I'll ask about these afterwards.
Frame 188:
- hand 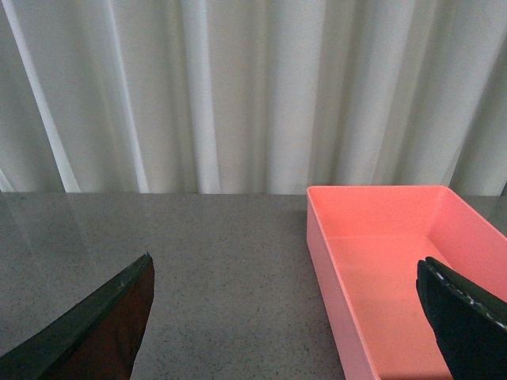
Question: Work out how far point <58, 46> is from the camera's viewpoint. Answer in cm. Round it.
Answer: 55 cm

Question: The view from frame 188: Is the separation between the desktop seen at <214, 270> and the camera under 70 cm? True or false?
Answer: true

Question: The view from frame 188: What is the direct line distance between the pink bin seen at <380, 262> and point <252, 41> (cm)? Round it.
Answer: 44 cm

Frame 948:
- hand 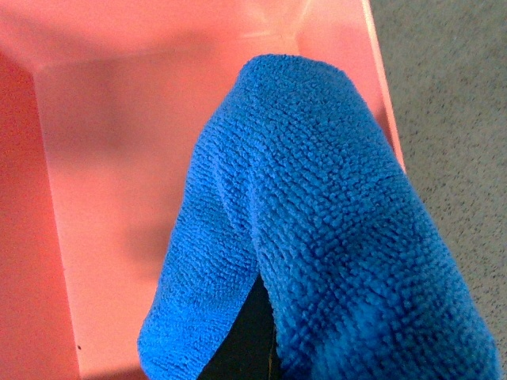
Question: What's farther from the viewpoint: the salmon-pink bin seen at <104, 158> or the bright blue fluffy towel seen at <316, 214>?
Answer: the salmon-pink bin

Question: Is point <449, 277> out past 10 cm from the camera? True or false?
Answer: false

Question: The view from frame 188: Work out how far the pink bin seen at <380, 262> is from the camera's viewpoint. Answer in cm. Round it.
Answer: 51 cm

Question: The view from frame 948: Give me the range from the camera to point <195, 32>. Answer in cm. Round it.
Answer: 24 cm

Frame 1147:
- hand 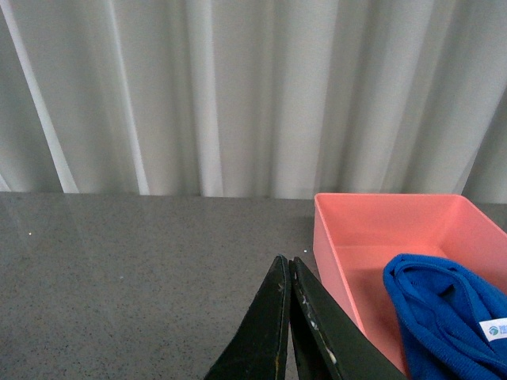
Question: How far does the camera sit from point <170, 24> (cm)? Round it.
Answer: 54 cm

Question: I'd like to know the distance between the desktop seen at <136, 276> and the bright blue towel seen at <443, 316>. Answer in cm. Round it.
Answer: 41 cm

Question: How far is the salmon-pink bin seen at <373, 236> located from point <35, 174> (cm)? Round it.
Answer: 71 cm

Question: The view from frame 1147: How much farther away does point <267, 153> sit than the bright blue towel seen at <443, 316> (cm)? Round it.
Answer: 32 cm

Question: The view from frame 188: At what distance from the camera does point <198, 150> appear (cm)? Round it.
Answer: 66 cm

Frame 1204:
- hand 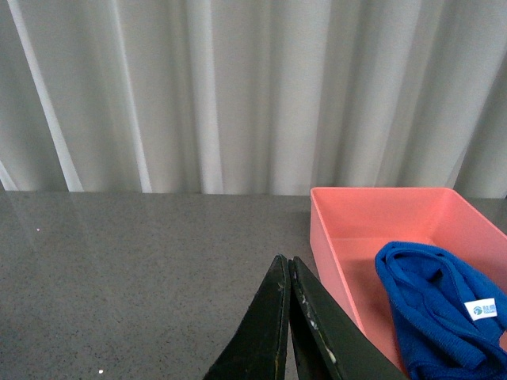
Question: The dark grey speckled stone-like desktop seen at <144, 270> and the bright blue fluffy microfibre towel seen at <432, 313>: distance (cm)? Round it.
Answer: 40 cm

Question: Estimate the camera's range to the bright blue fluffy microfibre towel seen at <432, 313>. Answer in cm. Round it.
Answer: 35 cm

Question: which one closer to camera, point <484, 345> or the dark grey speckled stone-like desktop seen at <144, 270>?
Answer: point <484, 345>

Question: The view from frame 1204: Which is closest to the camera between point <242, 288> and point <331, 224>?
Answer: point <242, 288>

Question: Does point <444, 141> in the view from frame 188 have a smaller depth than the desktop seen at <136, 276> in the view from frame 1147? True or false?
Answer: false

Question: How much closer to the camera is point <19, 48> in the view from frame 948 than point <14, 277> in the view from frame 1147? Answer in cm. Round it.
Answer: 25 cm

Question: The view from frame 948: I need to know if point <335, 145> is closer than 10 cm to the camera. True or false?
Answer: true

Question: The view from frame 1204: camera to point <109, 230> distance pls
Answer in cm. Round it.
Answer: 58 cm

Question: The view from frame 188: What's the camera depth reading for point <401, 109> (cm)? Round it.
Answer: 62 cm

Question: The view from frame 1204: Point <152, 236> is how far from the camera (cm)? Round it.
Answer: 57 cm

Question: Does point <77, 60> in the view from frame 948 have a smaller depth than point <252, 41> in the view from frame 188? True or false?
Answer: true

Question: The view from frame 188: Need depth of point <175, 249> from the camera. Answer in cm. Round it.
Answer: 53 cm

